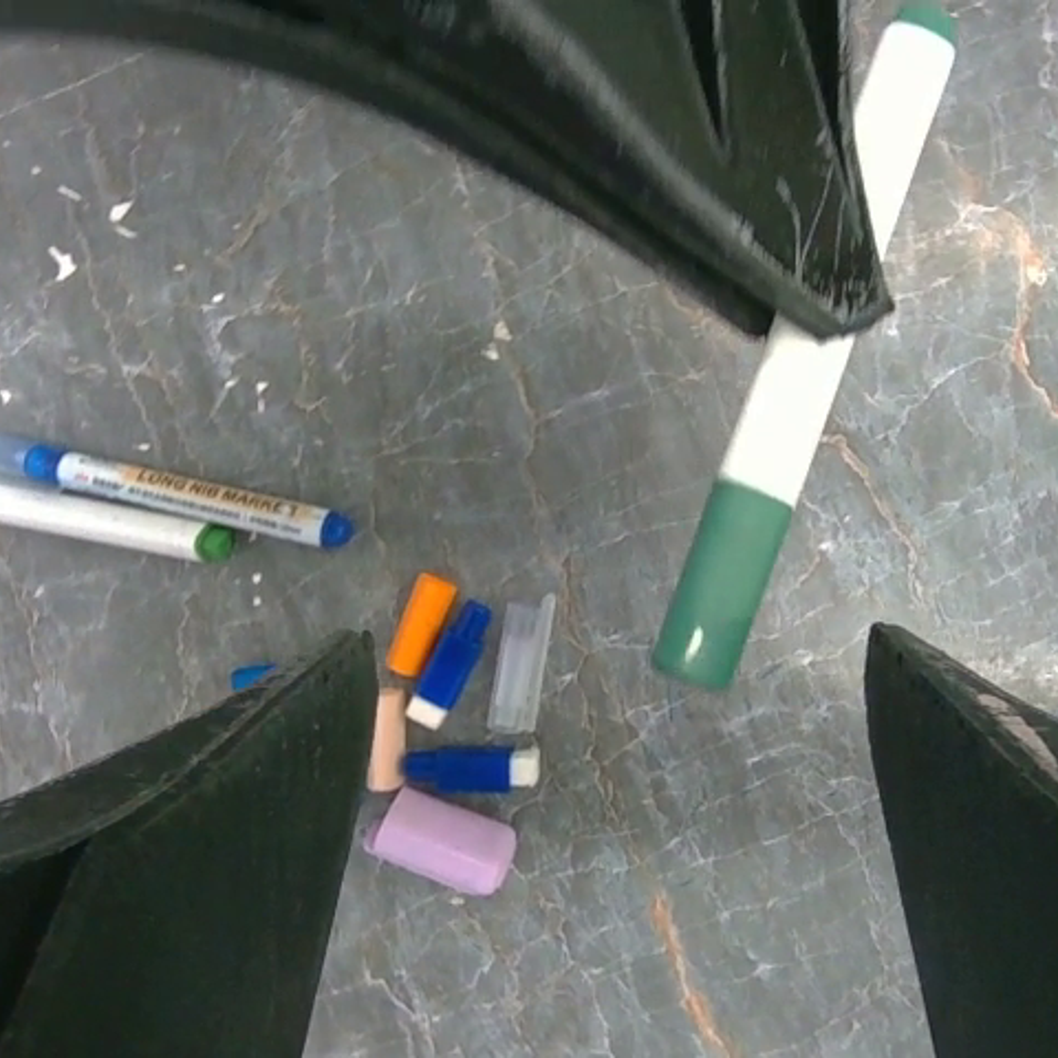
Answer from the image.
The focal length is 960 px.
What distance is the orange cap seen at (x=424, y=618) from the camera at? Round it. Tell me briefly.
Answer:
Close to 12 in.
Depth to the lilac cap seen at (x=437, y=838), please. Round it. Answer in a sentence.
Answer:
The depth is 11 in.
